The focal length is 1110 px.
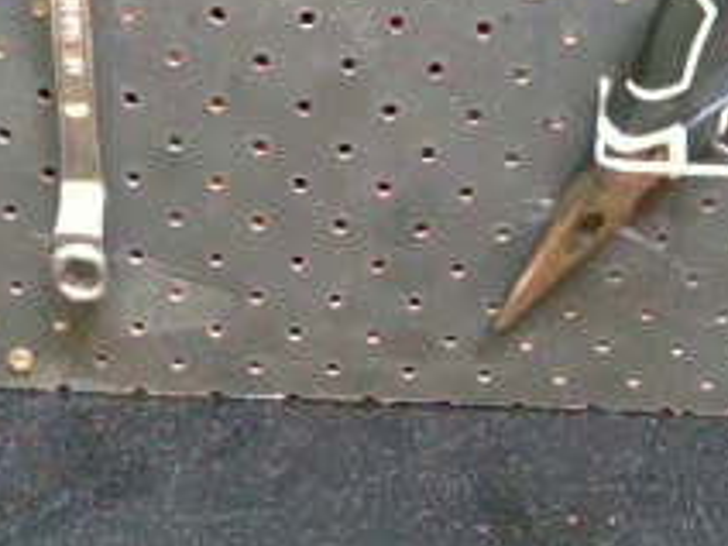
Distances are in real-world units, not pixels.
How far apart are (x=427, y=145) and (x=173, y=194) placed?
0.267 ft

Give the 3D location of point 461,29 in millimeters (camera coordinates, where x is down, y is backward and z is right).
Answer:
(-72, -332, 29)

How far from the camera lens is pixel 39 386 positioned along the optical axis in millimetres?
383

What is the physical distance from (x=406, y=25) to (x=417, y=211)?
0.060 m

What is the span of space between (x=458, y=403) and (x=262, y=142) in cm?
11.7

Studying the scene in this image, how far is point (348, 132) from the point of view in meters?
0.345

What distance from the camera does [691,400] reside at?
15.53 inches

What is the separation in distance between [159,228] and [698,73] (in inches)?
6.90

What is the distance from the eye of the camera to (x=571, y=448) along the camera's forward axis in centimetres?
37.9

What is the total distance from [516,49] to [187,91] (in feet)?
0.328

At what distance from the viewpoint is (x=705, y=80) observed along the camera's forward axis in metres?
0.339

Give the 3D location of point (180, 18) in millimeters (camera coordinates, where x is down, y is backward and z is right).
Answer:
(-75, -328, -54)

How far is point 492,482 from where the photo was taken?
1.181 feet

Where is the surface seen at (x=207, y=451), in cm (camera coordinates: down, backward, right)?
(5.9, -36.3, -5.1)

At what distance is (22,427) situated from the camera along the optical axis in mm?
367

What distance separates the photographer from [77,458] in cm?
35.5

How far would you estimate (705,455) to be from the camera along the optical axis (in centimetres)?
38.1

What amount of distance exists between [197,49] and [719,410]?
0.722 feet
